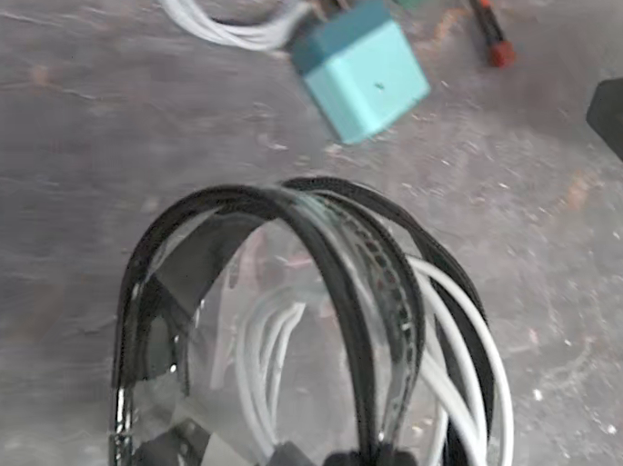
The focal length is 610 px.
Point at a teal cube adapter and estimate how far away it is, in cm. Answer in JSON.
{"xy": [356, 64], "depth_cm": 24.2}
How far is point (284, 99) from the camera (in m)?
0.252
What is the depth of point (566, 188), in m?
0.331
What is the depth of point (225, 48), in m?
0.243
